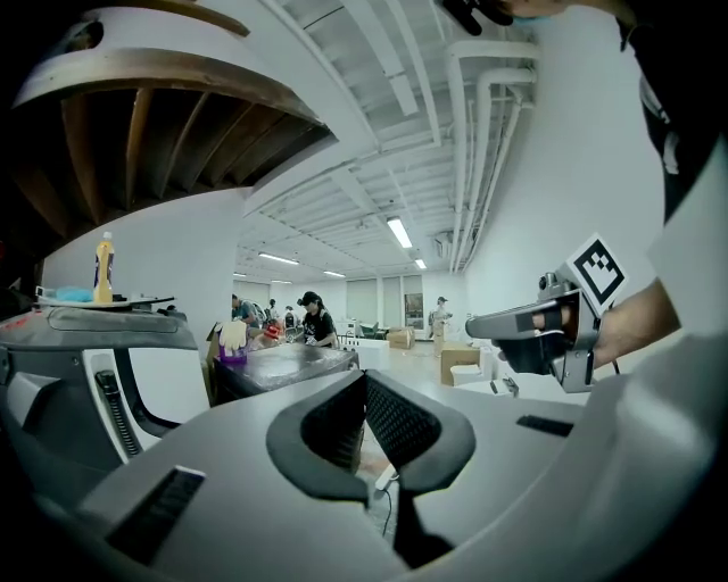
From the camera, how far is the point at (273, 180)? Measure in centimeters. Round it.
approximately 144 cm
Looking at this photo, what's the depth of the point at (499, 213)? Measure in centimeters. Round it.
approximately 166 cm
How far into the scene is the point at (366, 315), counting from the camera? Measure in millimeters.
approximately 5235 mm
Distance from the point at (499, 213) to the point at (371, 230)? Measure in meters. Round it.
approximately 2.19 m
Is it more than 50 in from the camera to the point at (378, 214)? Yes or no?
yes
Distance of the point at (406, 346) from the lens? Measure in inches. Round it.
approximately 195 in
